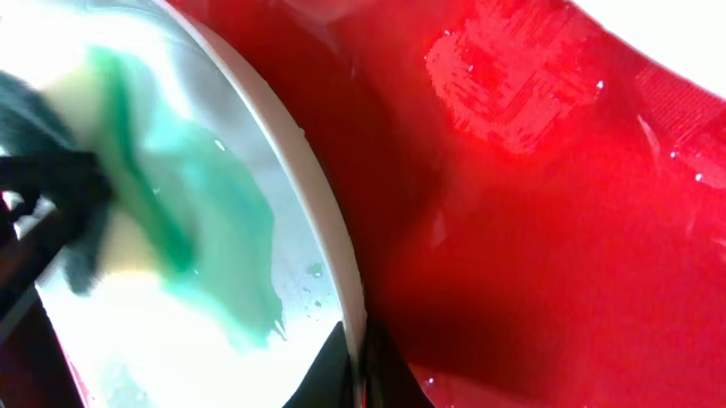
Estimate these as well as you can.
What's the distance to point (650, 289) from the camera position?
a) 12 centimeters
b) 6 centimeters
b
How far back from the lens is point (110, 241)?
a) 7 centimeters
b) 14 centimeters
b
What's the camera depth reading for point (162, 88)?
a) 11 centimeters
b) 20 centimeters
c) 6 centimeters
d) 38 centimeters
a
